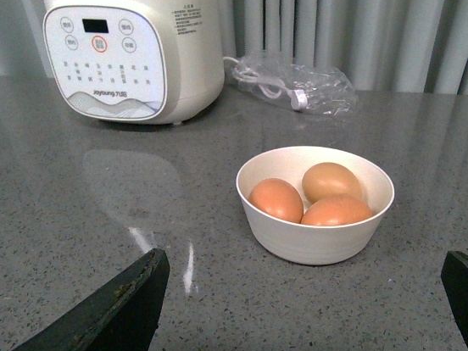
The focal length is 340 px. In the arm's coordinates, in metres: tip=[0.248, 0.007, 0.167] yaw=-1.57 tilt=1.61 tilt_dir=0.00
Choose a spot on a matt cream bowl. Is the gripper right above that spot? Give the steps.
Matt cream bowl: pixel (315, 236)
Going straight down, the gripper lands: below the image
Error right in the image ≈ 0.019 m
Error up in the image ≈ 0.098 m
Image right, in the arm's axes = (cos(yaw), sin(yaw)) = (cos(-1.57), sin(-1.57)) = (0.001, -1.000)
Image up, in the arm's axes = (-sin(yaw), cos(yaw)) = (1.000, 0.001)
Move = error right · image right + error up · image up = 0.019 · (0.001, -1.000) + 0.098 · (1.000, 0.001) = (0.098, -0.019) m
Target = tip + move = (0.248, 0.007) + (0.098, -0.019) = (0.346, -0.012) m
Length of the move = √(0.098² + (-0.019)²) = 0.100 m
Lined up (within 0.02 m)? 0.100 ≥ 0.02, so no
